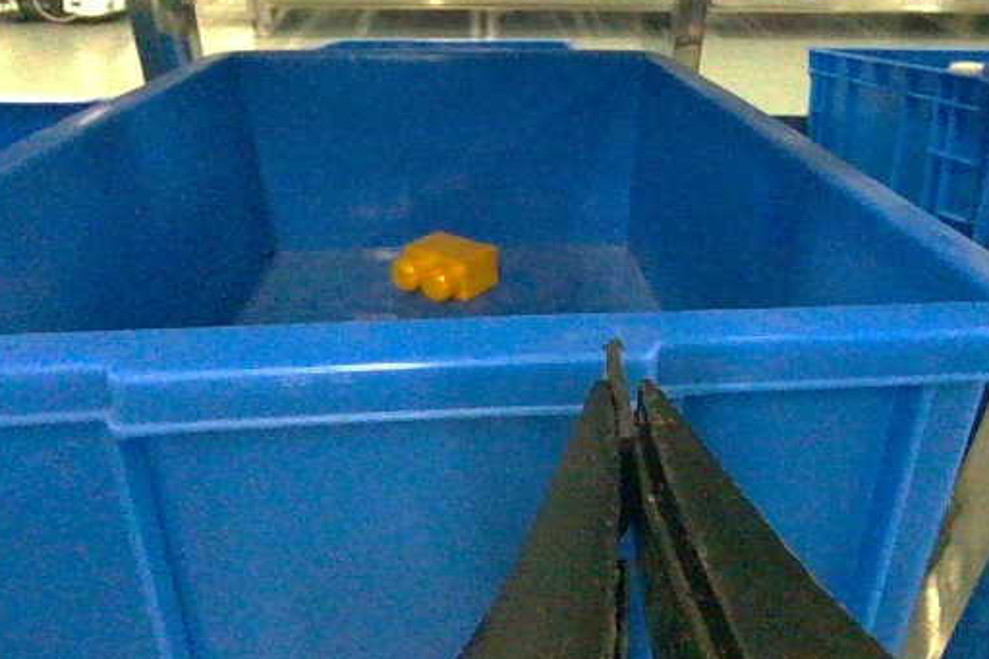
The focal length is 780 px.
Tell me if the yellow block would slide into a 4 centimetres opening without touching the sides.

no

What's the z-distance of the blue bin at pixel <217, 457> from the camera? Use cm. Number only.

18.3

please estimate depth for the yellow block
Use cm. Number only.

57.0

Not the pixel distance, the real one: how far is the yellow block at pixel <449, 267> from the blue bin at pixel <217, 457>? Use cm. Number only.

38.8

